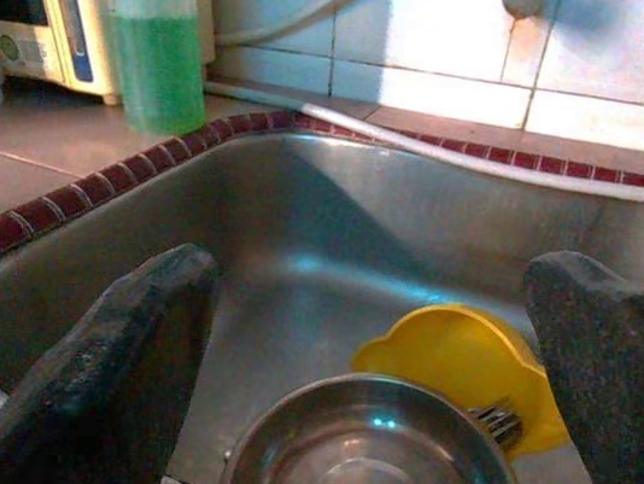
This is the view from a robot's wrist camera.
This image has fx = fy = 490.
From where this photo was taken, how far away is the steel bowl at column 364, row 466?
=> Maybe 32.1 centimetres.
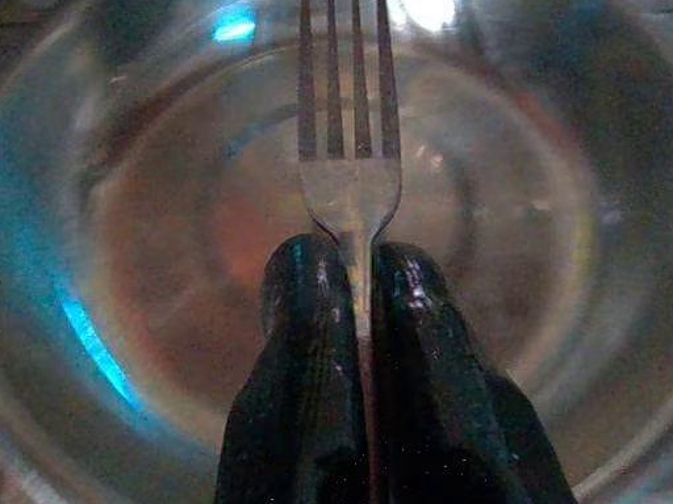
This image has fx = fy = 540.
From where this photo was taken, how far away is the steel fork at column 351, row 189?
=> Maybe 11.0 centimetres.
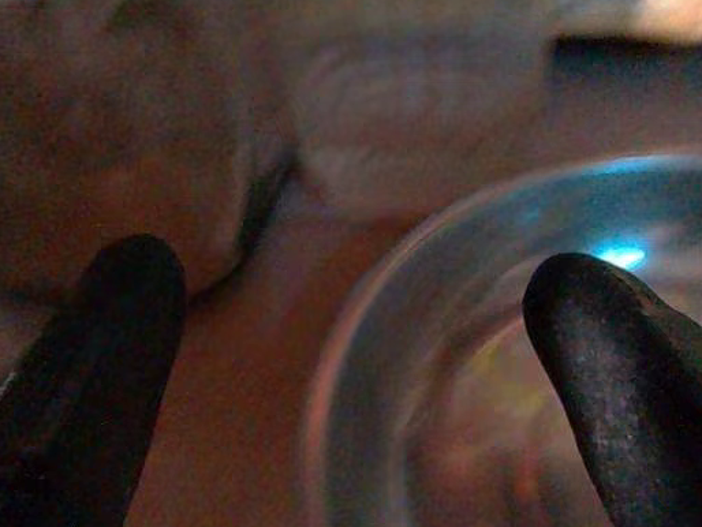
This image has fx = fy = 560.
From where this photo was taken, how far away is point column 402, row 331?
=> Maybe 14.4 centimetres.
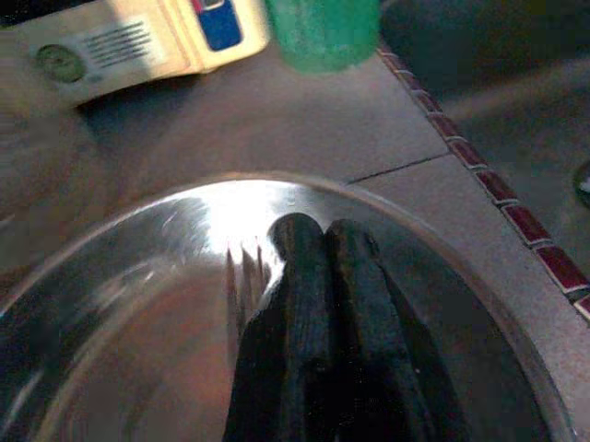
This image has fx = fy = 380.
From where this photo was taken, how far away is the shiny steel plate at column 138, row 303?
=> Maybe 14.7 centimetres.
